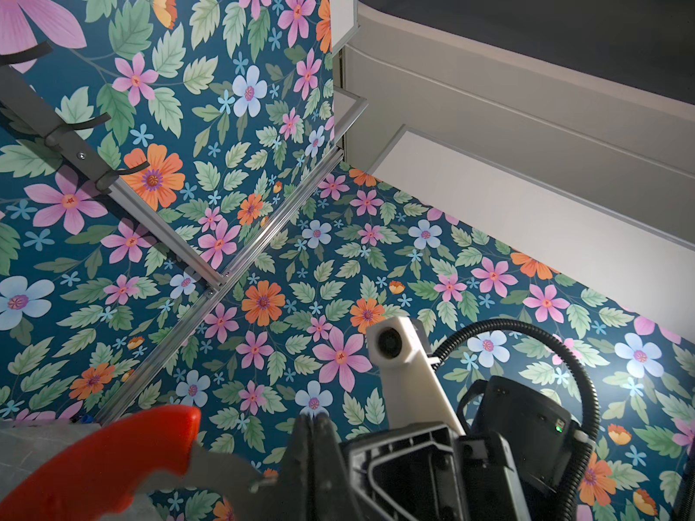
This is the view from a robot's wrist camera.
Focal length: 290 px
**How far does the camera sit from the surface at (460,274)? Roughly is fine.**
0.79 m or so.

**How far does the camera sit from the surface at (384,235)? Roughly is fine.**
0.84 m or so.

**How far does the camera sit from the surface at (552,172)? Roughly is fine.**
1.82 m or so.

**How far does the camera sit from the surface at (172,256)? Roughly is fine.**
0.59 m or so.

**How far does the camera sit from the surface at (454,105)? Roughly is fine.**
1.83 m or so.

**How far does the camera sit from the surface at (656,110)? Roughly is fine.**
1.43 m or so.

